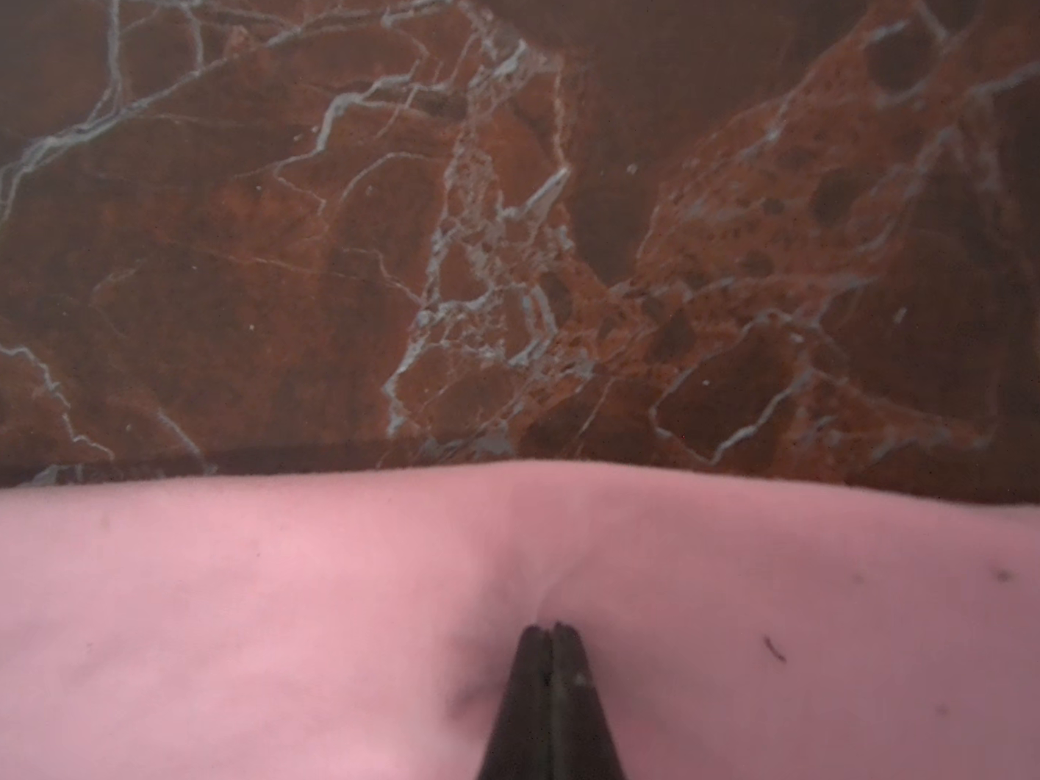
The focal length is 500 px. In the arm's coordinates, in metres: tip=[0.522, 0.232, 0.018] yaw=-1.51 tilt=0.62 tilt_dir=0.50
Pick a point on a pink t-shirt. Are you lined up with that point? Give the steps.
Pink t-shirt: pixel (160, 610)
Going straight down, the gripper lands at: (540, 646)
Offset right in the picture ≈ -0.094 m
Offset up in the picture ≈ -0.002 m
Picture right, in the arm's axes = (cos(yaw), sin(yaw)) = (cos(-1.51), sin(-1.51)) = (0.061, -0.998)
Picture up, in the arm's axes = (-sin(yaw), cos(yaw)) = (0.998, 0.061)
Move = offset right × picture right + offset up × picture up = -0.094 × (0.061, -0.998) + (-0.002) × (0.998, 0.061) = (-0.008, 0.094) m
Goal = tip + move = (0.522, 0.232) + (-0.008, 0.094) = (0.514, 0.326) m
Distance to move = √((-0.008)² + 0.094²) = 0.094 m
Lined up (within 0.02 m)? 0.094 ≥ 0.02, so no
